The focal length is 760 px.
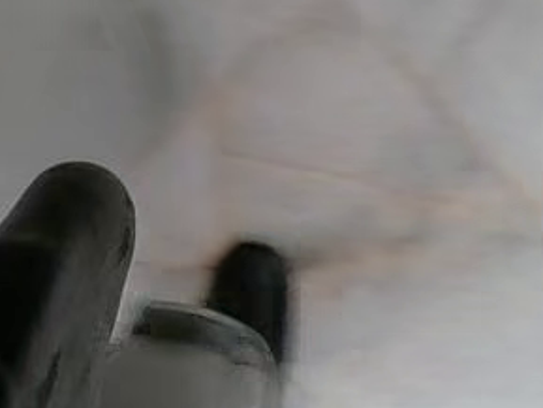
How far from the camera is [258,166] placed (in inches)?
24.47

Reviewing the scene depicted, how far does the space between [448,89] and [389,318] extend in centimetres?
19.1

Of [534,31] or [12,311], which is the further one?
[534,31]

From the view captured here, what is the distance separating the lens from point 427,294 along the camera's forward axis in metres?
0.626

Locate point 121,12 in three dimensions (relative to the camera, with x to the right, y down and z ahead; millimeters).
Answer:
(-126, -160, 618)

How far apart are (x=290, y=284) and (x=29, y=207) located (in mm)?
548

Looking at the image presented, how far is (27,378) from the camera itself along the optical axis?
0.210 feet

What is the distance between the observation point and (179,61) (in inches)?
24.31

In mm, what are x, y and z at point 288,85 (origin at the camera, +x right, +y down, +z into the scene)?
(13, -97, 617)

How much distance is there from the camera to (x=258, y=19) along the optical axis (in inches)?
24.18

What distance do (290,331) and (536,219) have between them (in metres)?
0.218

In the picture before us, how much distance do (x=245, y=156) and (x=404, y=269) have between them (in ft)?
0.519

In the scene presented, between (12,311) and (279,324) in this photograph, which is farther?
(279,324)

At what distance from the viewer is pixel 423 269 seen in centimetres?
62.6

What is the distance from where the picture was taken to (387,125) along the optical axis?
0.618 metres

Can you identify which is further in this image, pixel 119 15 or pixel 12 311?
pixel 119 15

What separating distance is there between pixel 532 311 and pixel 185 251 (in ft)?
0.929

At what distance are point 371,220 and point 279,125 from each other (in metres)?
0.108

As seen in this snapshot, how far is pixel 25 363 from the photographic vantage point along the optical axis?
0.064 meters

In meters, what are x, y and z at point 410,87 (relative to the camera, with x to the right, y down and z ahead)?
(0.112, -0.095, 0.616)

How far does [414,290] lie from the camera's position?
2.053ft
